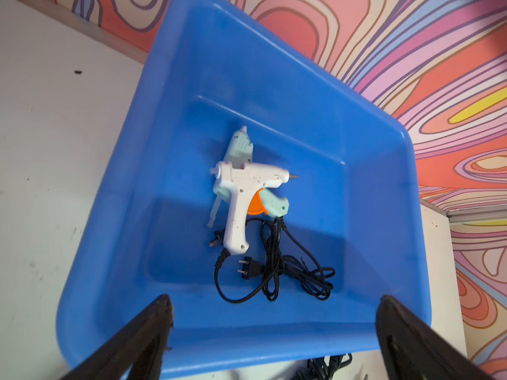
The white hot melt glue gun, left or right of the fingertips, and how much?
[A] right: 32 mm
[B] left: 32 mm
[B] left: 32 mm
From fingertips to the blue storage box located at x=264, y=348, what's the distance?
[A] 102 mm
[B] 47 mm
[A] 102 mm
By how much should the gripper move forward to bring its tips level with the white hot melt glue gun?
[A] 182 mm
[B] 389 mm
[A] 182 mm
